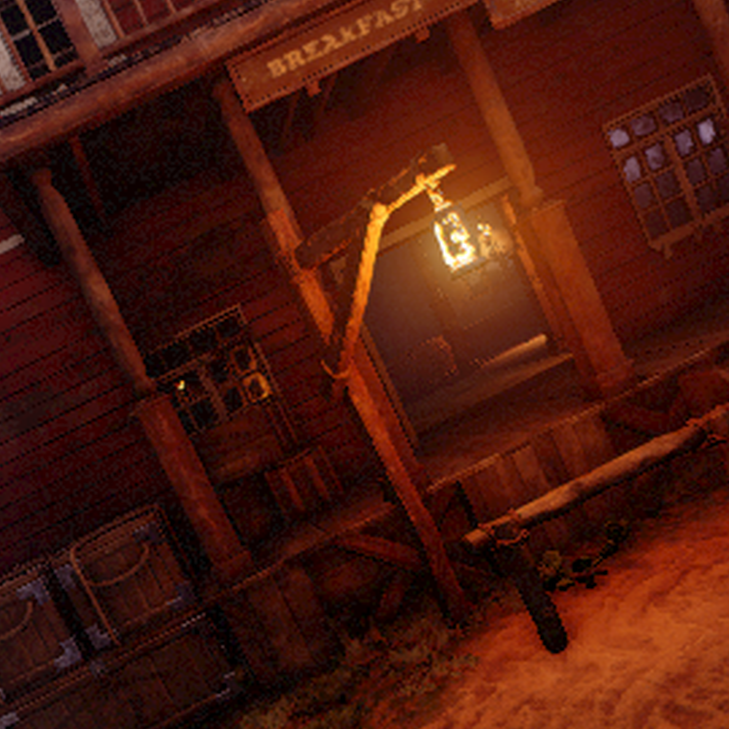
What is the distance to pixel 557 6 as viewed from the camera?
1060cm

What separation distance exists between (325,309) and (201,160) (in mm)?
3894

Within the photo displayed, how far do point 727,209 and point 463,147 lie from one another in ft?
10.4

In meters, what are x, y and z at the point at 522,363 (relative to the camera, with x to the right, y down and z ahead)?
(2.55, 0.12, 15.25)

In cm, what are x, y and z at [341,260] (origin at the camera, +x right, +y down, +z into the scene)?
(-32, -107, 1018)

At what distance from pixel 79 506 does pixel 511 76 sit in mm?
6873

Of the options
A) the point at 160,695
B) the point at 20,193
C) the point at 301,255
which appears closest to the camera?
the point at 301,255

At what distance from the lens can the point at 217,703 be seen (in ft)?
22.9

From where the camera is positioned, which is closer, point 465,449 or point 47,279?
point 465,449

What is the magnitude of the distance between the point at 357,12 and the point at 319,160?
3.23m

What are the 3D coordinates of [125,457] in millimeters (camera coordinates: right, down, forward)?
(-2740, 1072, 9564)

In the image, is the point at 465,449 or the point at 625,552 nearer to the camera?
the point at 625,552

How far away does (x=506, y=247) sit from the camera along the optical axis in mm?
22125

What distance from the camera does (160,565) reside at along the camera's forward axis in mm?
7071

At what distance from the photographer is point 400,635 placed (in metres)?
6.64

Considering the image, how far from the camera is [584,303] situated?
25.6 feet

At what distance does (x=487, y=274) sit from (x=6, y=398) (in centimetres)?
1446

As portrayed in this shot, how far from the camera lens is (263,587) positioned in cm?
696

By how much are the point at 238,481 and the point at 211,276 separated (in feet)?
7.89

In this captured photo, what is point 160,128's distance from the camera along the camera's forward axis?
323 inches

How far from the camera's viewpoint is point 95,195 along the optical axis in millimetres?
8306

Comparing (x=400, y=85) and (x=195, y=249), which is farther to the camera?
(x=400, y=85)

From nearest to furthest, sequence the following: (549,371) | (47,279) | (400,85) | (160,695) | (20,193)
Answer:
1. (160,695)
2. (20,193)
3. (47,279)
4. (400,85)
5. (549,371)
